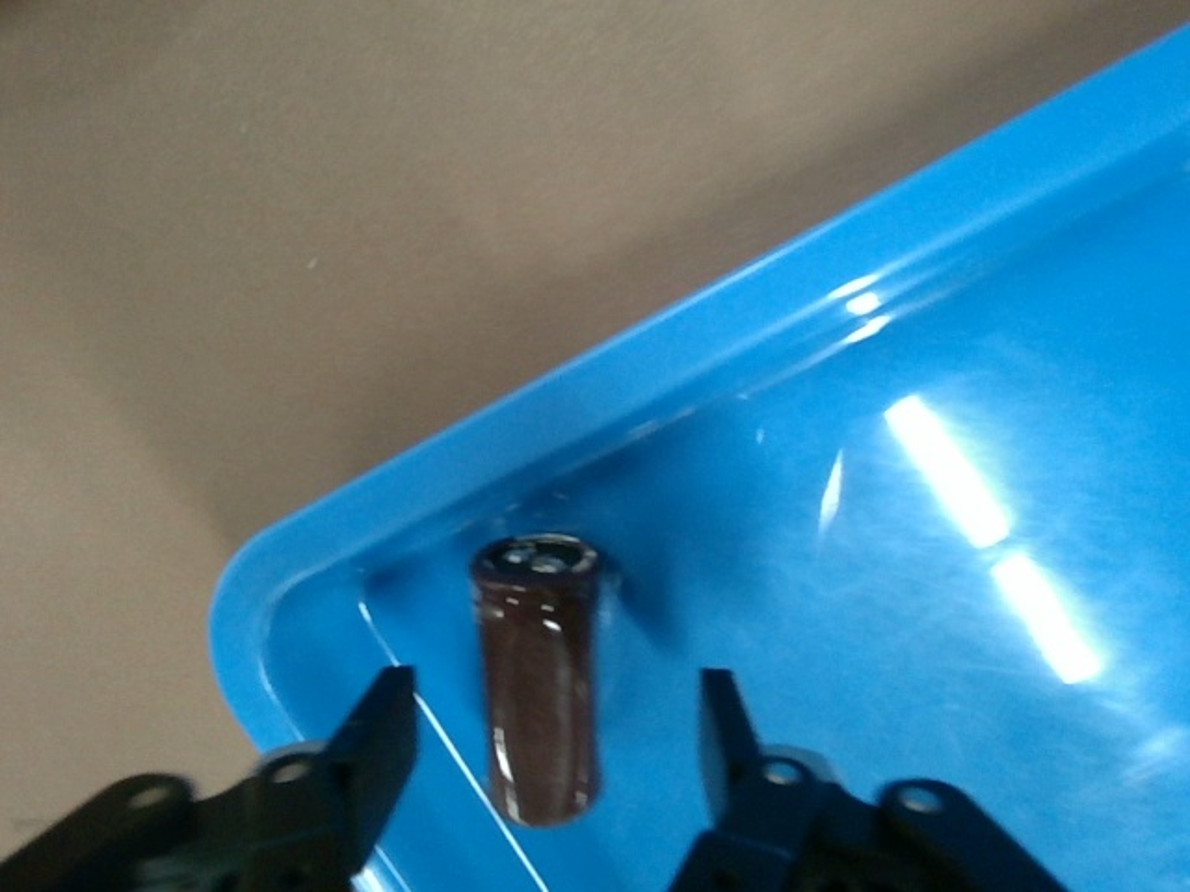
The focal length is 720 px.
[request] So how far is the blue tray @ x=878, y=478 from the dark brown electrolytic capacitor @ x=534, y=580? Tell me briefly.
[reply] Estimated: 3.0 in.
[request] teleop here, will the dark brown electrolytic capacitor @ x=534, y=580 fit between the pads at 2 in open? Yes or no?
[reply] yes
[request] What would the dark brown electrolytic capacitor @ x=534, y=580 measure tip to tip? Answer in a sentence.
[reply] I make the dark brown electrolytic capacitor @ x=534, y=580 about 2.5 in.
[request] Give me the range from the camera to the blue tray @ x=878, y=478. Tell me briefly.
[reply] Estimated at 6.2 in.
